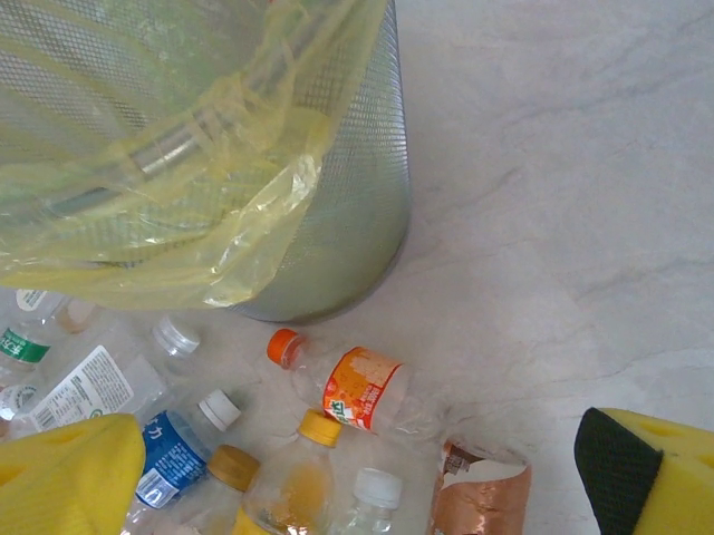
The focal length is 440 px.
If the white printed cap located at (377, 487) were in the middle of the frame, which direction, right or left, would the camera turn to put the white-capped bottle located at (119, 368) there instead?
A) right
B) left
Answer: B
After flipping this image so left swaps with right, is the white-capped bottle located at (119, 368) on the left or right?
A) left
B) right
Answer: B
